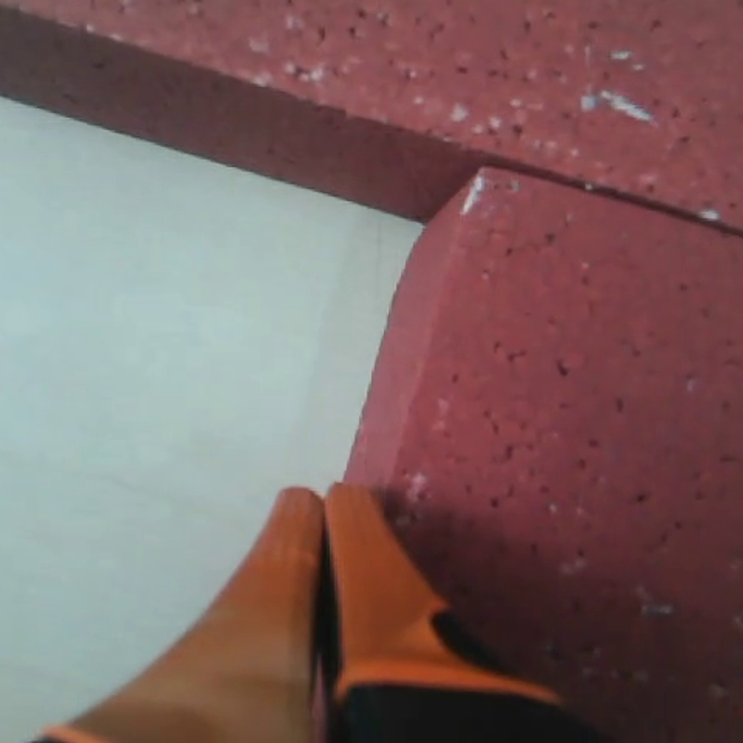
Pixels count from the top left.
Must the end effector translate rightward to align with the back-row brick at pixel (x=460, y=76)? yes
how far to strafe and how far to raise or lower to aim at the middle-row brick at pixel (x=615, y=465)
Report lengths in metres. 0.046 to the right and 0.010 up
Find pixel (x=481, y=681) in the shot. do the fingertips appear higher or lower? higher
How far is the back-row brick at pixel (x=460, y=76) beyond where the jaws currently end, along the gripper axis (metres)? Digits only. 0.032
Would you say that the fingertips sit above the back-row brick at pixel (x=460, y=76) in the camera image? no
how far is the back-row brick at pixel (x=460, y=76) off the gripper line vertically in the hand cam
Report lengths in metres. 0.068 up
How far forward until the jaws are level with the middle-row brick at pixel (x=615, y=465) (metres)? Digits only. 0.007
